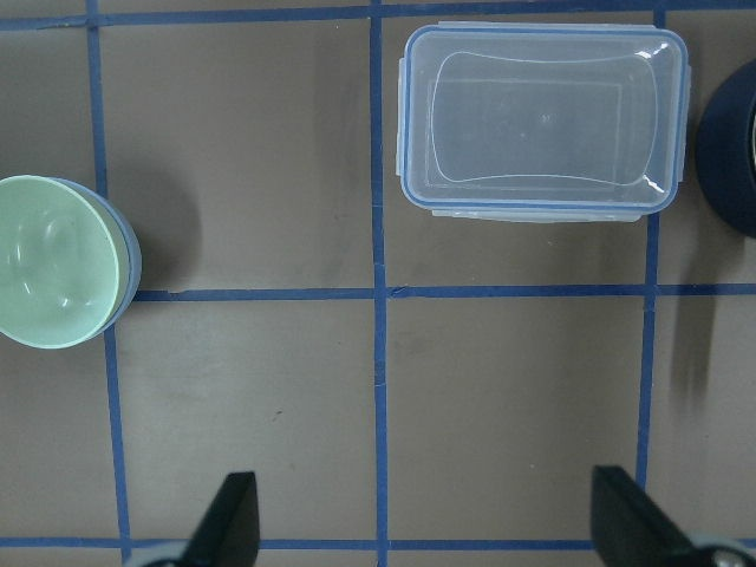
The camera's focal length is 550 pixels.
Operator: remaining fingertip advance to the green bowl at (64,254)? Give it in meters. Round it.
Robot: Approx. 0.33 m.
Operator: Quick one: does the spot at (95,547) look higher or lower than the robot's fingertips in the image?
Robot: In the image, the spot at (95,547) appears lower than the robot's fingertips.
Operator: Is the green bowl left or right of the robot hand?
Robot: Hmm, left.
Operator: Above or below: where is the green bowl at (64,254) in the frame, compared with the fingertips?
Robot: In the frame, the green bowl at (64,254) is above the fingertips.
